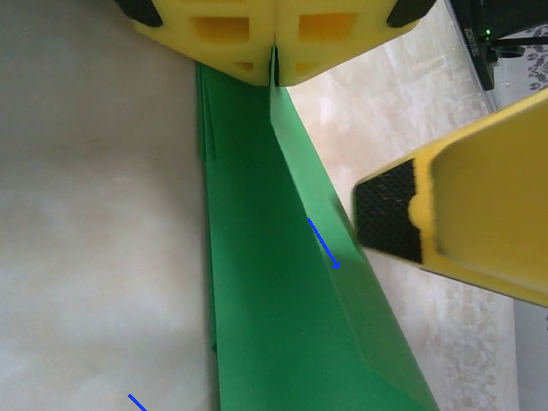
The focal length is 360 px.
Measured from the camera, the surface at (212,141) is eight centimetres away.
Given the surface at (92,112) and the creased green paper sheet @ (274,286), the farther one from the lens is the creased green paper sheet @ (274,286).
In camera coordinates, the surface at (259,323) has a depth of eight centimetres.
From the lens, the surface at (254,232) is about eight centimetres away.
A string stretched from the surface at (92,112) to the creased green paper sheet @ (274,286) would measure five centimetres.
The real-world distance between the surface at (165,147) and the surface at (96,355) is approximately four centimetres.
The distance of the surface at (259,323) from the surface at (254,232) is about two centimetres.
